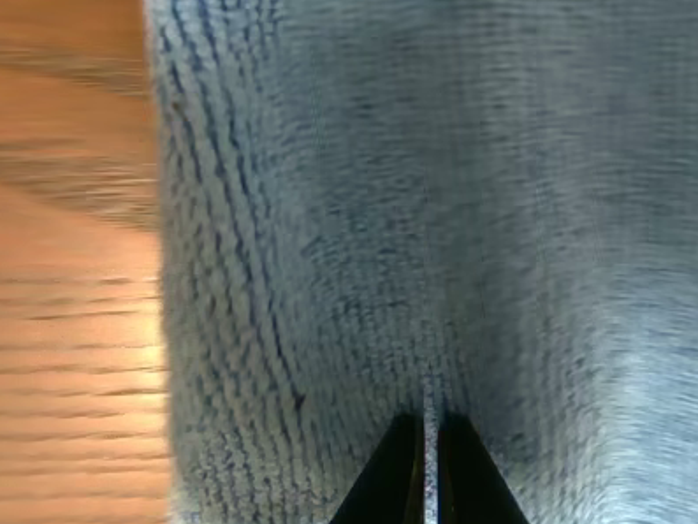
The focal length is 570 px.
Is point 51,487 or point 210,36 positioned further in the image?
point 51,487

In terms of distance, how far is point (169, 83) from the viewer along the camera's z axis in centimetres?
7.8

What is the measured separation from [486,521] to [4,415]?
0.245 feet

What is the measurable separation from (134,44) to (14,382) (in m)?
0.053

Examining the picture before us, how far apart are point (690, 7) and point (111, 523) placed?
0.407 feet

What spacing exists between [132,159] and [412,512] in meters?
0.058

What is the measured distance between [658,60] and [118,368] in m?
0.095

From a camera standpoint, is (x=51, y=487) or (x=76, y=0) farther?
(x=51, y=487)

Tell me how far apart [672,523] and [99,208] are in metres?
0.119

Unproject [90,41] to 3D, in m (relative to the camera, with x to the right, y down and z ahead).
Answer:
(-0.032, -0.028, 0.076)

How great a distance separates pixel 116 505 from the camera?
0.329ft

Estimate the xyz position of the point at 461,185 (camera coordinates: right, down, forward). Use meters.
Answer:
(0.018, -0.012, 0.089)

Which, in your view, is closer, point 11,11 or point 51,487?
point 11,11

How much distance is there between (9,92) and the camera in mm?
78

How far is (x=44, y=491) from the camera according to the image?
9.9 cm

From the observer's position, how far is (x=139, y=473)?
98 mm

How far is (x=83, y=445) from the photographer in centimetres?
9.6

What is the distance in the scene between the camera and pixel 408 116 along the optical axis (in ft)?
0.282

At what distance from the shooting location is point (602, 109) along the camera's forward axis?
0.276ft

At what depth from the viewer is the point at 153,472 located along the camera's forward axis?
0.098 metres

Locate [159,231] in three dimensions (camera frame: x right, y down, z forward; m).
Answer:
(-0.026, -0.004, 0.085)
